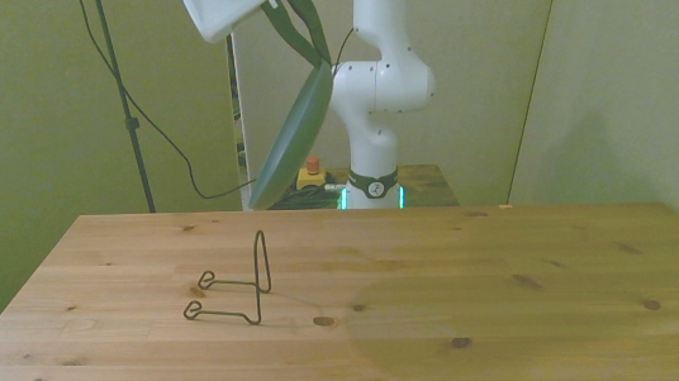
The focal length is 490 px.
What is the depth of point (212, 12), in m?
0.539
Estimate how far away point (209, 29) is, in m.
0.552
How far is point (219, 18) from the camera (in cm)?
54.2
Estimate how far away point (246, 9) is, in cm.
56.8
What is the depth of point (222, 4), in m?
0.538
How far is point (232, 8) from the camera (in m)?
0.540
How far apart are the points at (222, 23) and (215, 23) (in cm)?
1.3
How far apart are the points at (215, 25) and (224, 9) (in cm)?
2.1
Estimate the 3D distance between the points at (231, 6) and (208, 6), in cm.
2.5
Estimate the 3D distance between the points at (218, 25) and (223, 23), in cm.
0.7
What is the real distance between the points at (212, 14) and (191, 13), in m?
0.022
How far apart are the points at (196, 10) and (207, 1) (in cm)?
1.5
